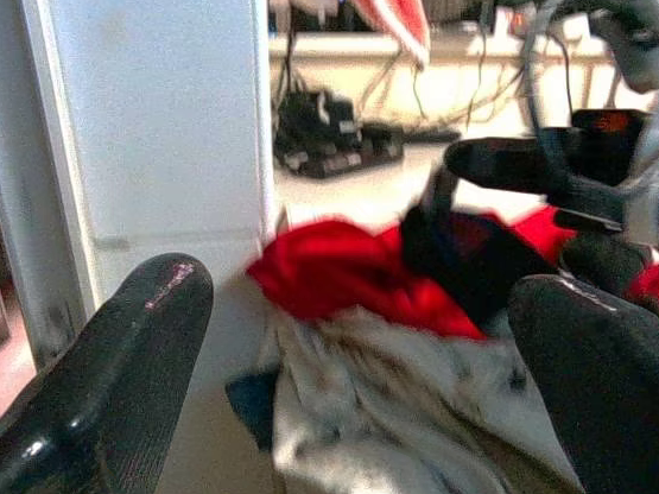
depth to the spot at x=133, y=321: 70 mm.
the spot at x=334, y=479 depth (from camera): 245 mm.
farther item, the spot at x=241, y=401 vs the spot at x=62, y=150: The spot at x=241, y=401.
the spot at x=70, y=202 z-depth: 319 mm.
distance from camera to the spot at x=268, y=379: 367 mm.
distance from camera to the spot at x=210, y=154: 337 mm.
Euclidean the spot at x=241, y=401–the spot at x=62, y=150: 211 mm.
